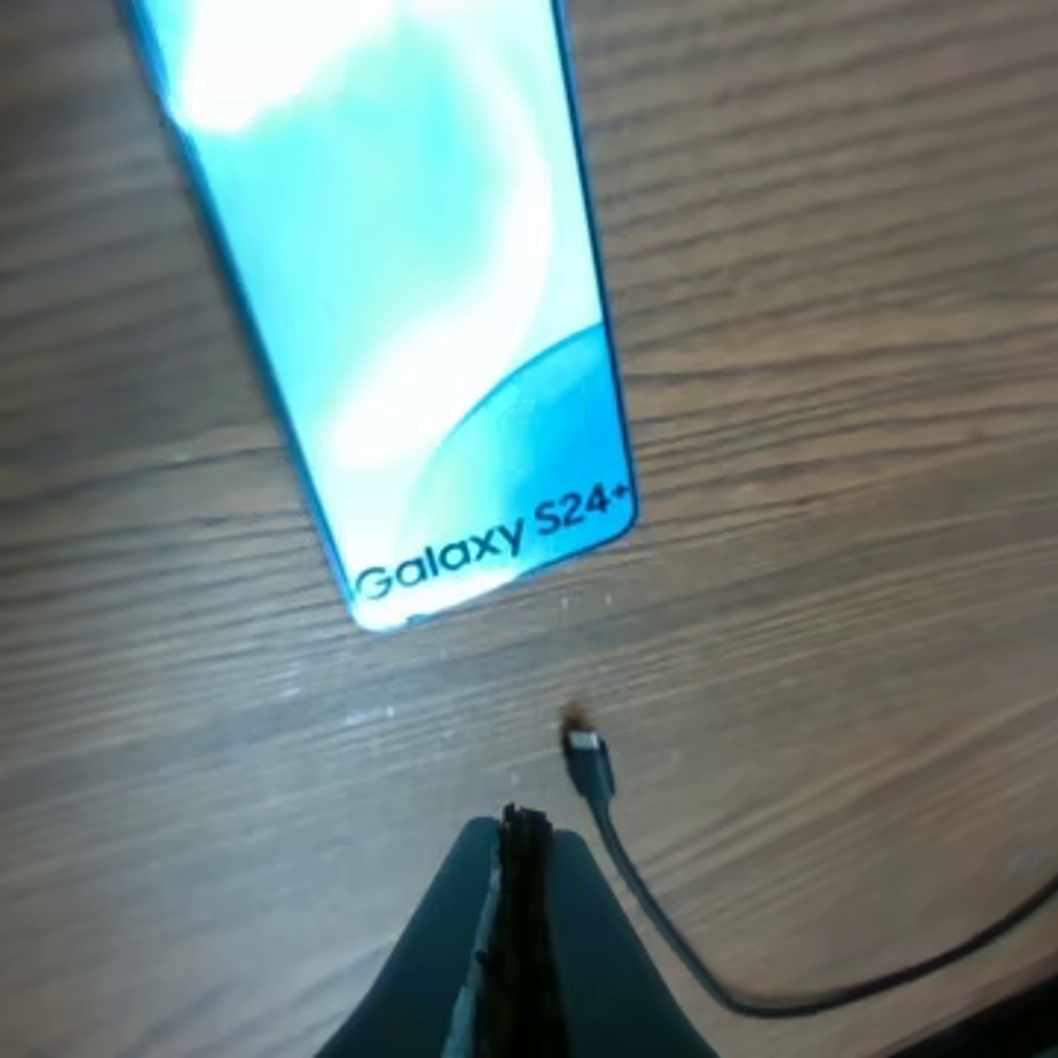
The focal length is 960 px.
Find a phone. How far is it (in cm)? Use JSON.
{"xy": [374, 127], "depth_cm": 17.5}
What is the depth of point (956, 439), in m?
0.280
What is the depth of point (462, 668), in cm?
25.0
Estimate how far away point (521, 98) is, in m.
0.182
